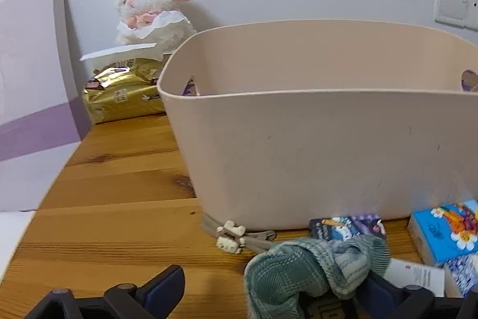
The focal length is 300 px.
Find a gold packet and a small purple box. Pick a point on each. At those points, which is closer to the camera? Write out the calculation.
Gold packet: at (124, 95), depth ≈ 37.6 cm
Small purple box: at (346, 226), depth ≈ 20.2 cm
Compare the depths: 20.2 < 37.6
Closer: small purple box
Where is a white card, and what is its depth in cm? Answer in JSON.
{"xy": [415, 276], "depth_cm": 17.6}
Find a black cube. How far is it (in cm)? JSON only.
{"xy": [328, 318], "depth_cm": 14.6}
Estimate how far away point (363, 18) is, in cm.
52.4
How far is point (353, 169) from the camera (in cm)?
17.6
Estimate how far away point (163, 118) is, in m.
0.392
